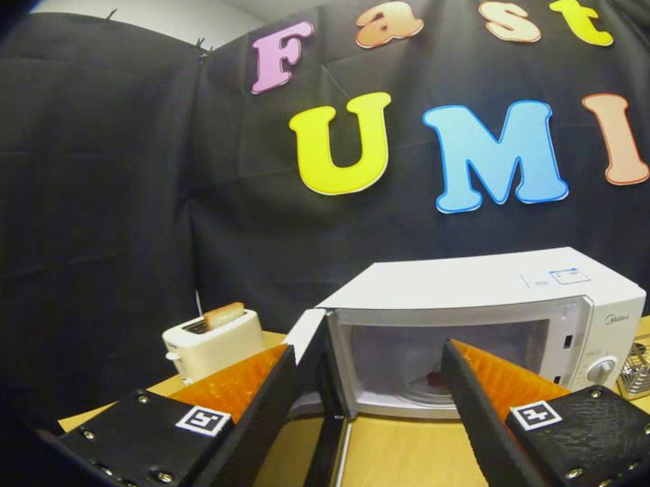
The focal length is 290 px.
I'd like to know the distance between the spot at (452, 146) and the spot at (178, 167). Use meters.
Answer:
Around 0.90 meters.
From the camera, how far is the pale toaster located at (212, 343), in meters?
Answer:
Around 0.49 meters.
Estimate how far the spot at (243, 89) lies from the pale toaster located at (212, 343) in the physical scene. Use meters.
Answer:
Around 0.96 meters.
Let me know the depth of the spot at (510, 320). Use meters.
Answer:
Around 0.25 meters.
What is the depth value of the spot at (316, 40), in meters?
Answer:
Around 0.79 meters.
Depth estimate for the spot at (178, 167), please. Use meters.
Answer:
Around 0.94 meters.
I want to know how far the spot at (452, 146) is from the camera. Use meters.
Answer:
Around 0.65 meters.
